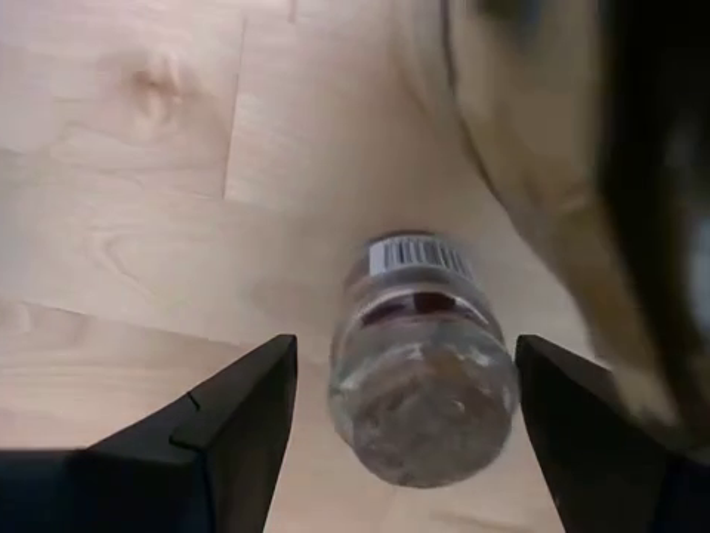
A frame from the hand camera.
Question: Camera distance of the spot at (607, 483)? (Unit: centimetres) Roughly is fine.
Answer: 7 cm

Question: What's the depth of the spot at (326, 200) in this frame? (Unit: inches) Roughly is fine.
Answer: 5 in

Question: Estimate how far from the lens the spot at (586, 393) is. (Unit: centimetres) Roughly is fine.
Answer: 8 cm

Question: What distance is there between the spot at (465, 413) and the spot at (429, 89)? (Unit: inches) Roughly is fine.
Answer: 3 in

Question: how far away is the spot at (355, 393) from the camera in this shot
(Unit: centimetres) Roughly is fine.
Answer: 9 cm

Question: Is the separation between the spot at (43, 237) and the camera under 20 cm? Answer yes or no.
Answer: yes

